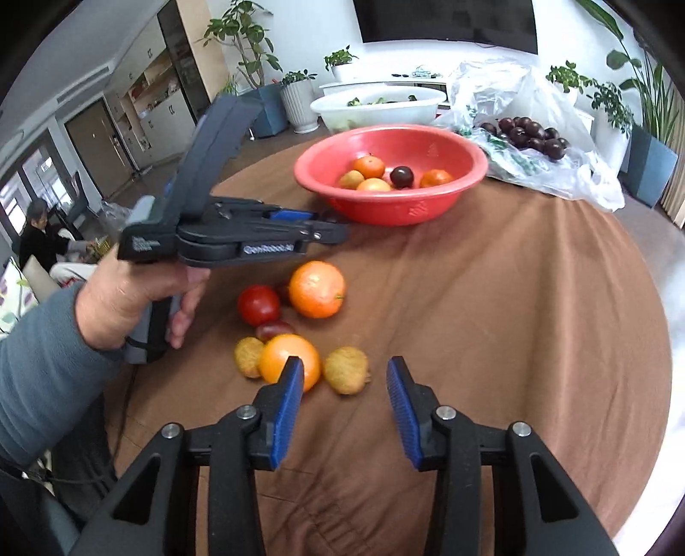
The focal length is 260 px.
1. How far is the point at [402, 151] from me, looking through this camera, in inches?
The depth is 11.5 in.
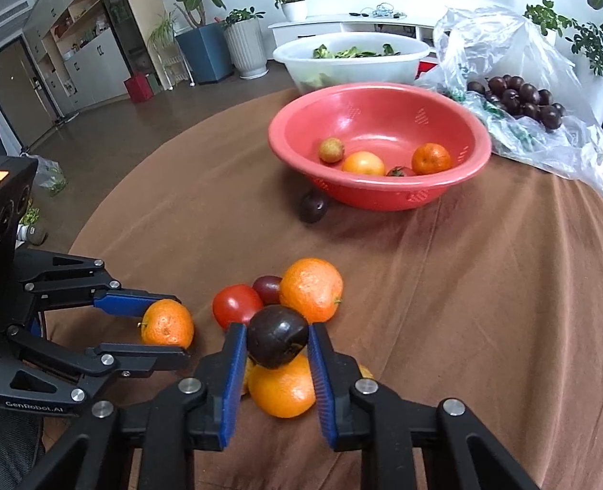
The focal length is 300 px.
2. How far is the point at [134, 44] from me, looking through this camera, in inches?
The depth is 85.3 in.
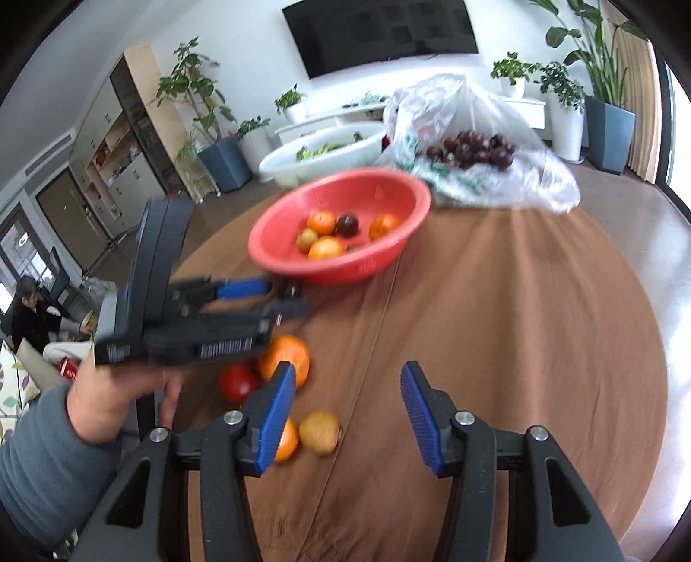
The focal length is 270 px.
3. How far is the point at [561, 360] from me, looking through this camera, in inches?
The depth is 5.7 in.
